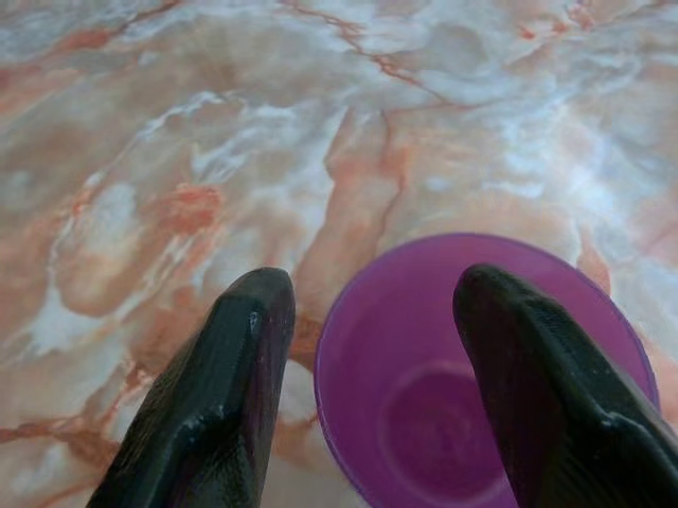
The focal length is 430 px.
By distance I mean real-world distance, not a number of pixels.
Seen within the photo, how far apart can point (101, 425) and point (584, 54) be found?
35.2cm

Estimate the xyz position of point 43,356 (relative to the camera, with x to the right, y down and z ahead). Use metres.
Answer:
(-0.145, 0.050, 0.209)

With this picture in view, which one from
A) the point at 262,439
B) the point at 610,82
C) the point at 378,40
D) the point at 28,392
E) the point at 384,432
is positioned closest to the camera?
the point at 262,439

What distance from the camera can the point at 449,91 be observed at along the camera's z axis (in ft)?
0.932

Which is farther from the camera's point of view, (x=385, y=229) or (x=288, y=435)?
(x=385, y=229)

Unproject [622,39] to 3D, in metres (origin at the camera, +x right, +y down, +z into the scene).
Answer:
(0.190, -0.145, 0.289)

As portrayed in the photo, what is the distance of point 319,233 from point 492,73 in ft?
0.553

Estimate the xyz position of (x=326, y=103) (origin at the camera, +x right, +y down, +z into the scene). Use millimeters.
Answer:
(-11, -103, 294)

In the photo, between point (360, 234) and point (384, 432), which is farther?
point (360, 234)

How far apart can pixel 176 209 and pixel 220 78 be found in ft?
0.432

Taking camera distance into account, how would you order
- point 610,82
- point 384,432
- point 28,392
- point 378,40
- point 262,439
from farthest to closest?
point 378,40
point 610,82
point 28,392
point 384,432
point 262,439

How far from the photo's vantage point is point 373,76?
30.5 centimetres

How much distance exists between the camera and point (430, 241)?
0.121 meters

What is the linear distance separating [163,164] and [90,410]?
15.8 centimetres

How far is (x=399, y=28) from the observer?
13.22 inches

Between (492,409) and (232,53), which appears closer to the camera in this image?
(492,409)

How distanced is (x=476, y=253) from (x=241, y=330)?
0.081 m

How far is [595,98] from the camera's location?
10.25 inches

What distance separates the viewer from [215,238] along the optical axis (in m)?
0.238

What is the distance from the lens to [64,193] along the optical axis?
279 mm

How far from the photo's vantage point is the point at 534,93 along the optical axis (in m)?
0.271

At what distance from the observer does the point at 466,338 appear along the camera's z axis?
10.1 cm

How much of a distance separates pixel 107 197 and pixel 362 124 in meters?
0.168
